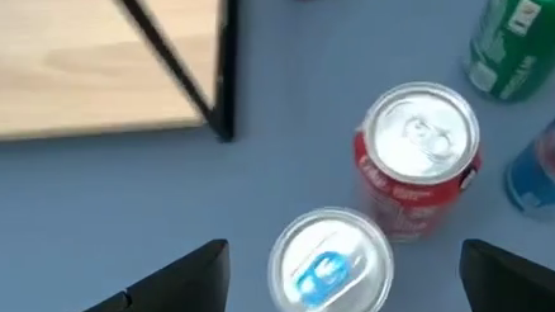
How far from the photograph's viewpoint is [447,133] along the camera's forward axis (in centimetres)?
19.7

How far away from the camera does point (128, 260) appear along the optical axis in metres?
0.313

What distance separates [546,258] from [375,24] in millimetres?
237

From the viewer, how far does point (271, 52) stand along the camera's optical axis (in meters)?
0.373

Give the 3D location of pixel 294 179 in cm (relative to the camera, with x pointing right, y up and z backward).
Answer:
(1.4, -1.9, -32.5)

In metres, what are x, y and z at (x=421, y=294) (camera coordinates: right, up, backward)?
(0.102, -0.098, -0.278)

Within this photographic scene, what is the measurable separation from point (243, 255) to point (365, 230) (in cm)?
16.1

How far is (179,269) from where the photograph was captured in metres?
0.085

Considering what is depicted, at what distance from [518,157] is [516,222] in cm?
5.0

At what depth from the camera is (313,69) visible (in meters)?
0.362

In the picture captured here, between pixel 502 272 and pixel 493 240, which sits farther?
pixel 493 240

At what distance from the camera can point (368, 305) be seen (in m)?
0.152

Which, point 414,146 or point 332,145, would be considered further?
point 332,145

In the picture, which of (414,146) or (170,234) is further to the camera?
(170,234)

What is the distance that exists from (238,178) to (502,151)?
20.9cm

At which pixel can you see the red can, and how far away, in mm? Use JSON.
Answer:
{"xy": [418, 156], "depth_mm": 192}

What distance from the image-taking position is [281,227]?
1.020 feet

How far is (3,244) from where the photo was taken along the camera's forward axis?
1.084 ft
